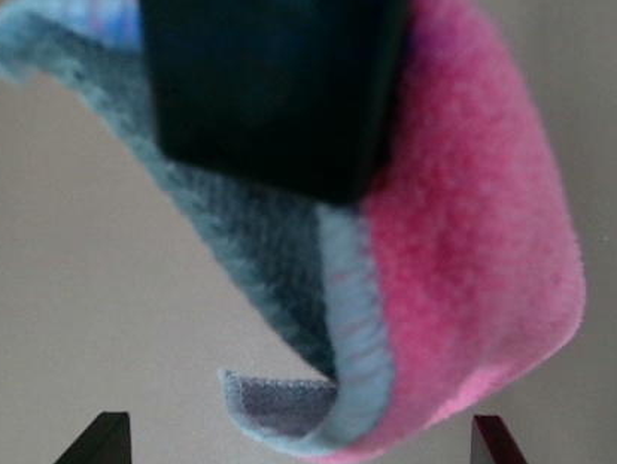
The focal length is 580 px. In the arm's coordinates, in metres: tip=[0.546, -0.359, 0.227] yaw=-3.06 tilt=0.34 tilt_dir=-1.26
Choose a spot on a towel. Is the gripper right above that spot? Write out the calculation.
Towel: at (426, 293)
Spot straight below the gripper: (310, 422)
Error right in the image ≈ 0.035 m
Error up in the image ≈ 0.034 m
Image right, in the arm's axes = (cos(yaw), sin(yaw)) = (cos(-3.06), sin(-3.06)) = (-0.997, -0.082)
Image up, in the arm's axes = (-sin(yaw), cos(yaw)) = (0.082, -0.997)
Move = error right * image right + error up * image up = 0.035 * (-0.997, -0.082) + 0.034 * (0.082, -0.997) = (-0.032, -0.037) m
Goal = tip + move = (0.546, -0.359) + (-0.032, -0.037) = (0.514, -0.396) m
Distance to move = sqrt((-0.032)^2 + (-0.037)^2) = 0.049 m
Lined up (within 0.02 m)? 0.049 >= 0.02, so no
